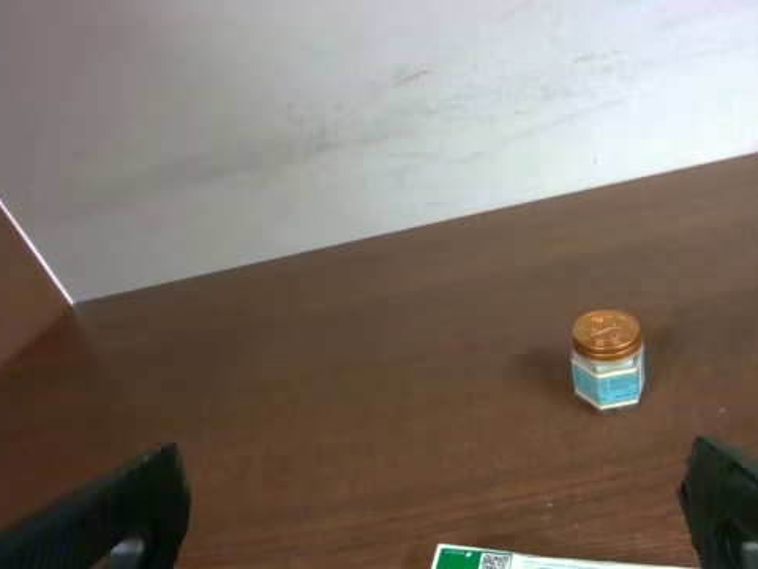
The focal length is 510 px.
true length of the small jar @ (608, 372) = 6.0 cm
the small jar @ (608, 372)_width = 4.1 cm
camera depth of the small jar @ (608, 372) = 30.0 cm
